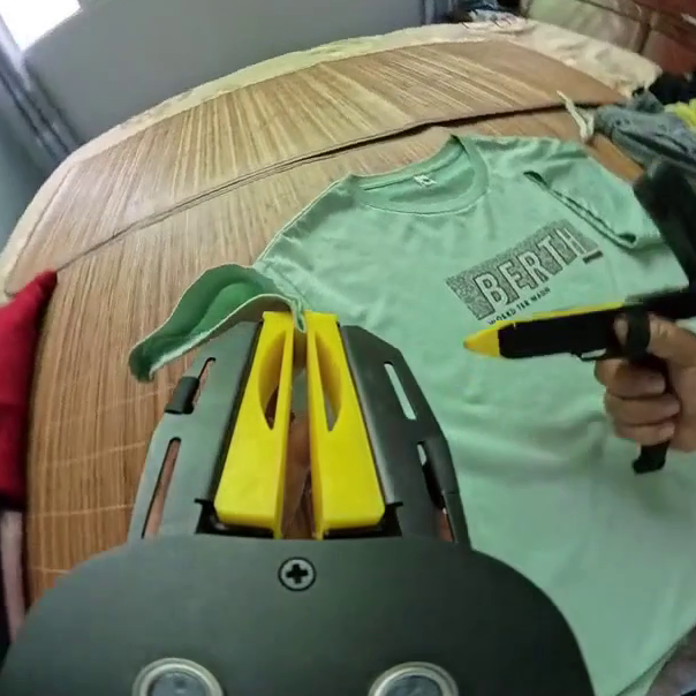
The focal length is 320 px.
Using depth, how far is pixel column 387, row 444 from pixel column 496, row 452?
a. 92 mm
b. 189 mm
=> b
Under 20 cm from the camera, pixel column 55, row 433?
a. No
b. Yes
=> a
